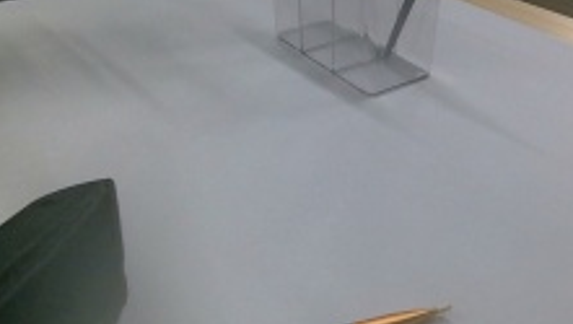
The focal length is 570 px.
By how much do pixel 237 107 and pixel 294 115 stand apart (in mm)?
39

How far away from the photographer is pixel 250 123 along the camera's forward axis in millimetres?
358

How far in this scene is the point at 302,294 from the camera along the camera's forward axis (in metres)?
0.242

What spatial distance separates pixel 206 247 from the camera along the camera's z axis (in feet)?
0.882

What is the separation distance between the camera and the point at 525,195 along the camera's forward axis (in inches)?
11.24

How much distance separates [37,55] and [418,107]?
0.296m

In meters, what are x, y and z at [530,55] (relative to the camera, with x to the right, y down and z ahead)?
(0.188, -0.082, 0.417)

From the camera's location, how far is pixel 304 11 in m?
0.407

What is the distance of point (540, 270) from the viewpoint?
0.243m

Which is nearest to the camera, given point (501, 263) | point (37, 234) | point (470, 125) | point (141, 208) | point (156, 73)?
point (37, 234)

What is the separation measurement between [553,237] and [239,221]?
15.3cm

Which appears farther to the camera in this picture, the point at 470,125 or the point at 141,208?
the point at 470,125

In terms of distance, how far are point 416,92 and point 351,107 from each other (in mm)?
49

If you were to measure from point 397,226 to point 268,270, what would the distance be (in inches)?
2.64

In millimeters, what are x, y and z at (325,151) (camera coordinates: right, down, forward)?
(23, -6, 328)

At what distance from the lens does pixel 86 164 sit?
33.1cm

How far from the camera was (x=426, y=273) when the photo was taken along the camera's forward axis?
0.807 ft

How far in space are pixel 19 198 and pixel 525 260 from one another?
257 millimetres

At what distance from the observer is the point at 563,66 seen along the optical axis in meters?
0.402

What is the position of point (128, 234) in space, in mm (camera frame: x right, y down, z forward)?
(-75, 35, 281)

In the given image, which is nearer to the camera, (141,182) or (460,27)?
(141,182)

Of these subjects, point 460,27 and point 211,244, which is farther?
point 460,27

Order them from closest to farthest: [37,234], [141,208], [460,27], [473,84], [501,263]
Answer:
[37,234] → [501,263] → [141,208] → [473,84] → [460,27]
